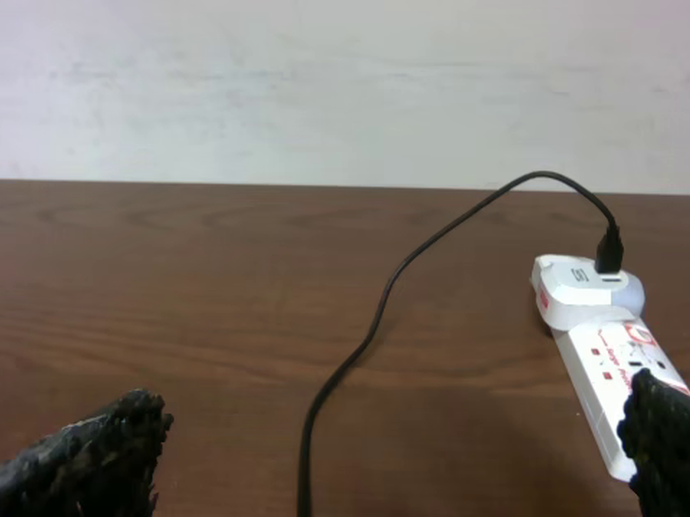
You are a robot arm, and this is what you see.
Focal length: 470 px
**Question:** Left or right of the gripper: the socket located at (601, 354)?
**Answer:** Right

**Question:** what's the forward distance to the socket located at (601, 354) from the fingertips along the gripper's pointing direction
Report lengths in mm.
**Answer:** 187 millimetres

